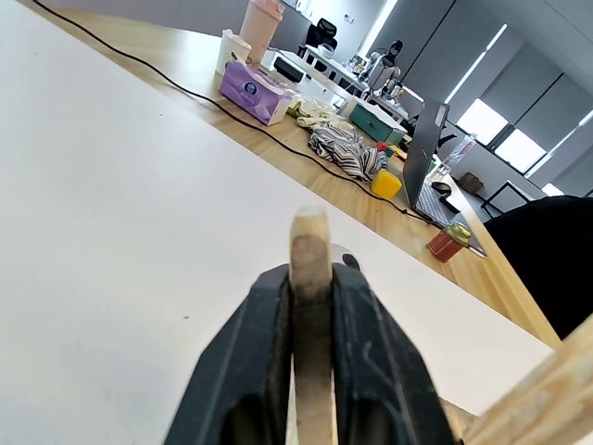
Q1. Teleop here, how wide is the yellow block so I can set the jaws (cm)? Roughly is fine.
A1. 6 cm

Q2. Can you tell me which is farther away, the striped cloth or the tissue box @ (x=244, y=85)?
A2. the striped cloth

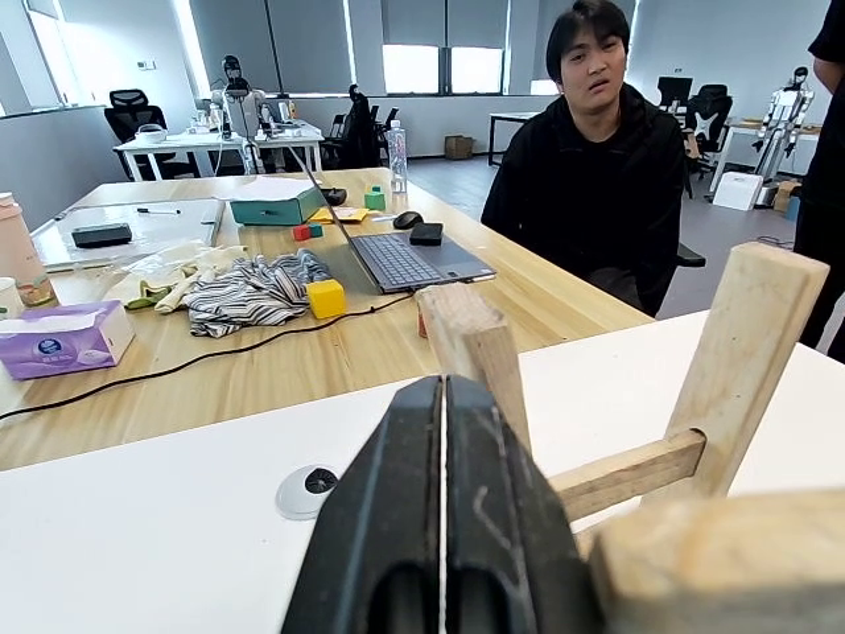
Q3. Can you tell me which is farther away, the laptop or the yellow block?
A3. the laptop

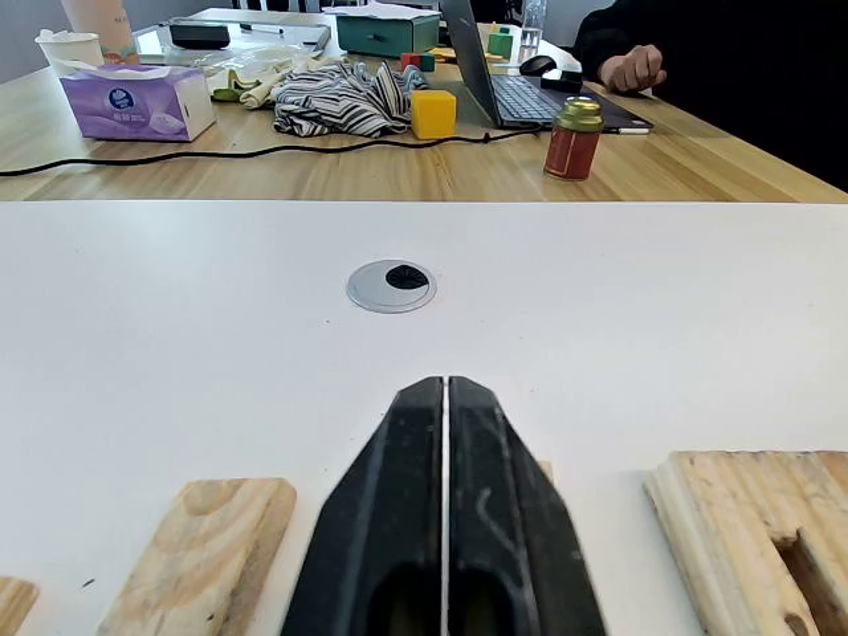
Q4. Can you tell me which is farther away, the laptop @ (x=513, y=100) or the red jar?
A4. the laptop

